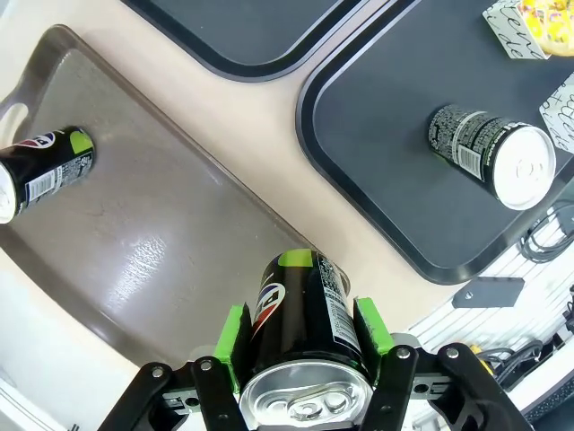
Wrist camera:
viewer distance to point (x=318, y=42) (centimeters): 23.2
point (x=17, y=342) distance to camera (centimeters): 41.7
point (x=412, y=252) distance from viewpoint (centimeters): 30.7
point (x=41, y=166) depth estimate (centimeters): 19.4
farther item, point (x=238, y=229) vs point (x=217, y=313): point (x=217, y=313)
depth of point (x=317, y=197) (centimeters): 28.9
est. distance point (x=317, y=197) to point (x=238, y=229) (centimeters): 7.9
